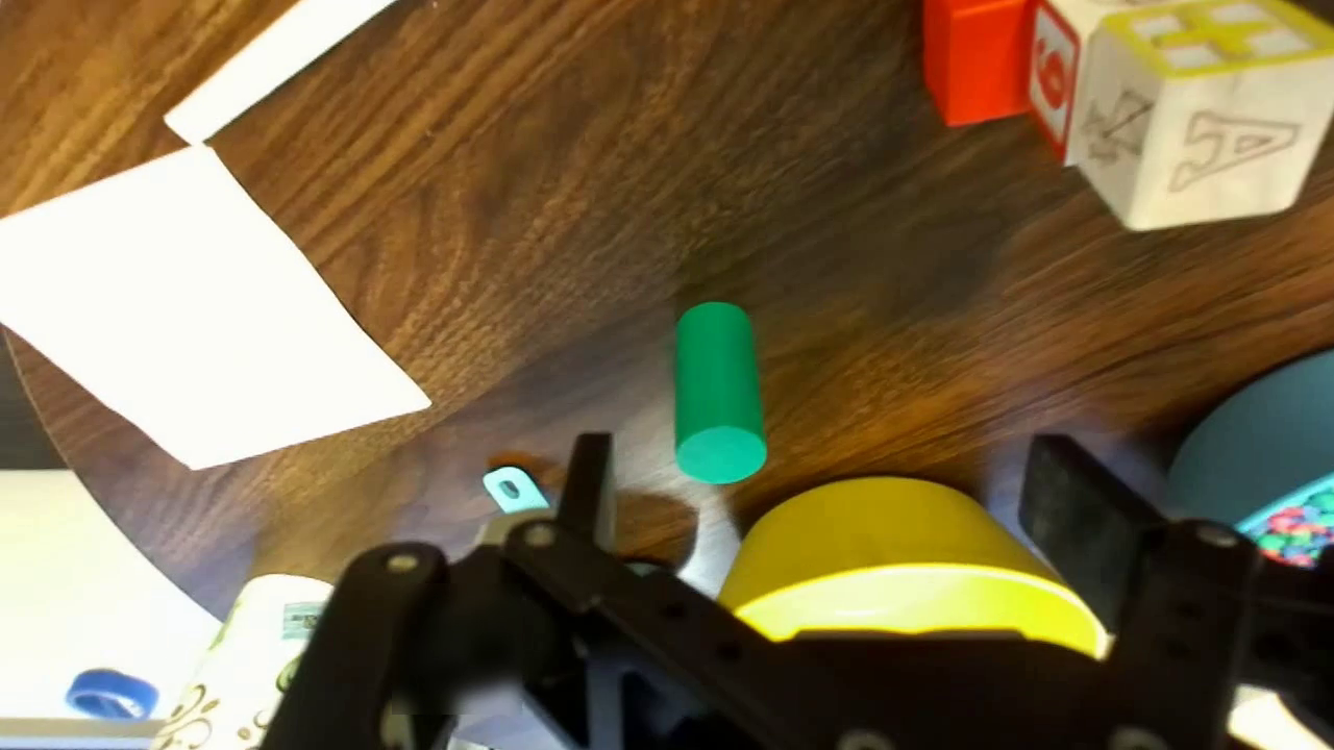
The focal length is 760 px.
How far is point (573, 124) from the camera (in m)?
0.223
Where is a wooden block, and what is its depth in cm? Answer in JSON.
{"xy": [1206, 84], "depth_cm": 12.4}
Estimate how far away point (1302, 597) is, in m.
0.110
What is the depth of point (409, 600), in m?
0.099
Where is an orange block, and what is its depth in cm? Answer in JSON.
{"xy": [993, 43], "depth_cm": 17.7}
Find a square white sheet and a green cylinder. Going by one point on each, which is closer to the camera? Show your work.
Square white sheet: at (164, 293), depth ≈ 26.9 cm
Green cylinder: at (720, 413), depth ≈ 23.3 cm
Compare the depths: 23.3 < 26.9
Closer to the camera: green cylinder
